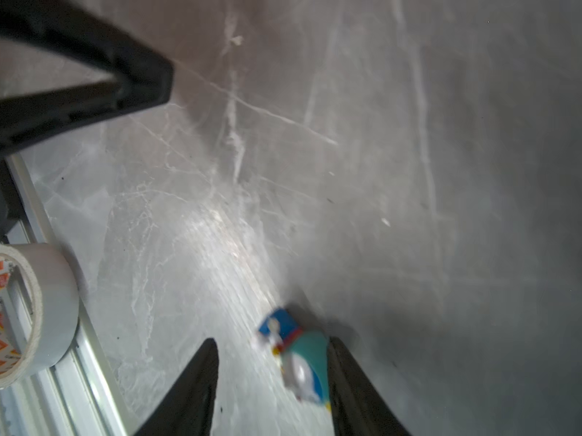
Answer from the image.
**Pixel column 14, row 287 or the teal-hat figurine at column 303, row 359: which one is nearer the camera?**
teal-hat figurine at column 303, row 359

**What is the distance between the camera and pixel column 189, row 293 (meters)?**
0.152

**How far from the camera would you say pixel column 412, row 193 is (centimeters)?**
12.7

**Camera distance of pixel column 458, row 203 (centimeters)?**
12.3

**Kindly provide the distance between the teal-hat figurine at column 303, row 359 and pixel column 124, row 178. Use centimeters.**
16.2

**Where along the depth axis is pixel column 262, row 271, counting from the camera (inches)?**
5.6

